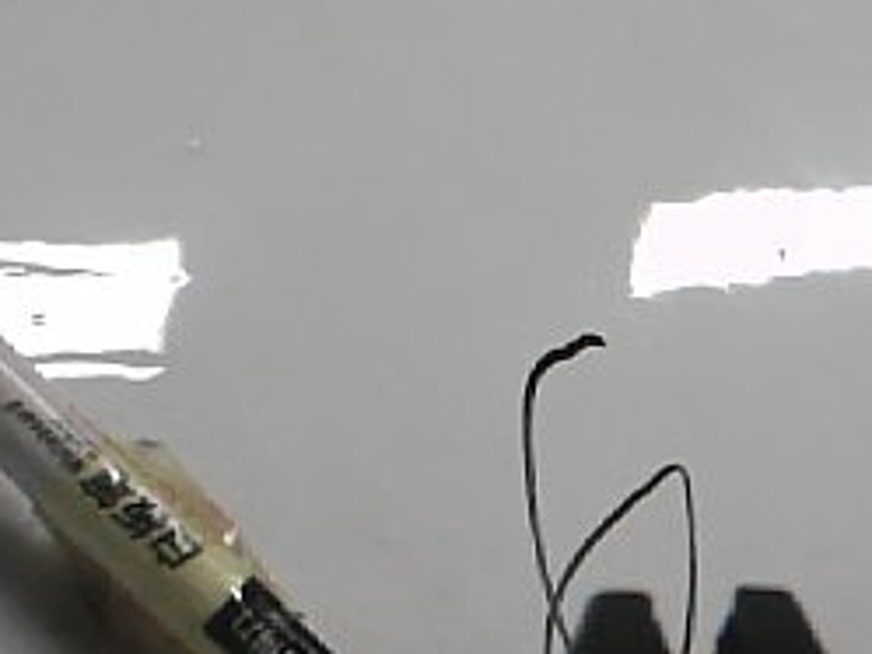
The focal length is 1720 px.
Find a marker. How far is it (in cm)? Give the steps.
Position in the image: (117, 501)
Opposite edges: (121, 583), (205, 494)
Span in the image = √((205 − 121)² + (583 − 494)²) = 122 px
Actual span ≈ 2.1 cm
Distance from the camera = focal length × actual span ÷ span in the image = 1720 × 2.1 ÷ 122 = 29.6 cm
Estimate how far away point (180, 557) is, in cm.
28.0
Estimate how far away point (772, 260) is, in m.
0.451
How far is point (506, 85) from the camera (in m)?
0.426
